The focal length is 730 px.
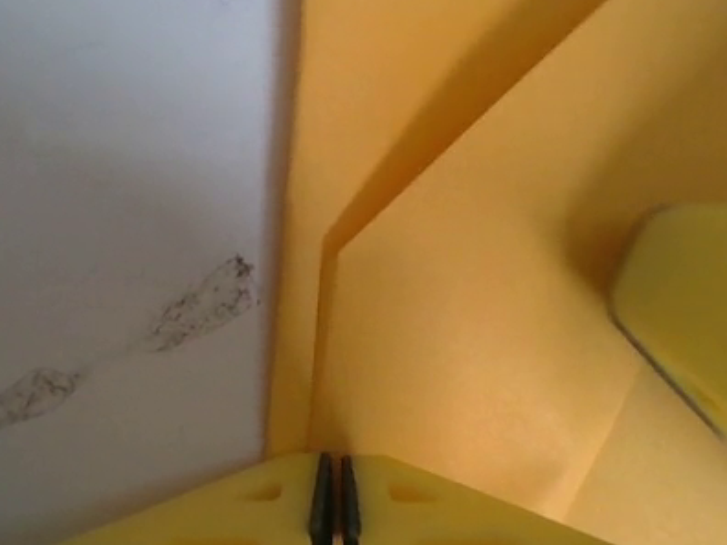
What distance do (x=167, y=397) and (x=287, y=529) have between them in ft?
0.07

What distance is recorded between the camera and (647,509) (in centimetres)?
12.8

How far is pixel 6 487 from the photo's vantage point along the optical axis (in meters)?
0.07

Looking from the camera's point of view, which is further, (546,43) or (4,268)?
(546,43)

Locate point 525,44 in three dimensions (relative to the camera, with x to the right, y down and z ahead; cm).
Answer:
(2.2, -3.1, 9.9)

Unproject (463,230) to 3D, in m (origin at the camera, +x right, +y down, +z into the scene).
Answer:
(0.014, -0.006, 0.100)

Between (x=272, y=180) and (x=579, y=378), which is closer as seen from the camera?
(x=272, y=180)

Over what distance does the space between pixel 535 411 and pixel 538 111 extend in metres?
0.05

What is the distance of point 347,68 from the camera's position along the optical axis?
0.279 feet

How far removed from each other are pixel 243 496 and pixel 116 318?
0.02 meters

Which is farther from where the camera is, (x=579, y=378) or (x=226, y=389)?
(x=579, y=378)

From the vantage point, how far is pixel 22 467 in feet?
0.25

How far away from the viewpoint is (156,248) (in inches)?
3.09

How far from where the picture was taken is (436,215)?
9.7 centimetres

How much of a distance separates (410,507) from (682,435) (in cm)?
6.7

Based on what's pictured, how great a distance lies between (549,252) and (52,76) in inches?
2.84

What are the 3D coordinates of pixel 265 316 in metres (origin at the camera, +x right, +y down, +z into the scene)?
(-0.012, 0.005, 0.088)

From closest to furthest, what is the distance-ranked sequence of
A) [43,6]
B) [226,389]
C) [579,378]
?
[43,6]
[226,389]
[579,378]

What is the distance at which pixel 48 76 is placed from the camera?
6.8 centimetres

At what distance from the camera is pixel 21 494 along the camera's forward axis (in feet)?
0.25

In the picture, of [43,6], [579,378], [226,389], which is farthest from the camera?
[579,378]

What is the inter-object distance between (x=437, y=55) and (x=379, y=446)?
52mm

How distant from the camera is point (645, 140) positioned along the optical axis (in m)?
0.11
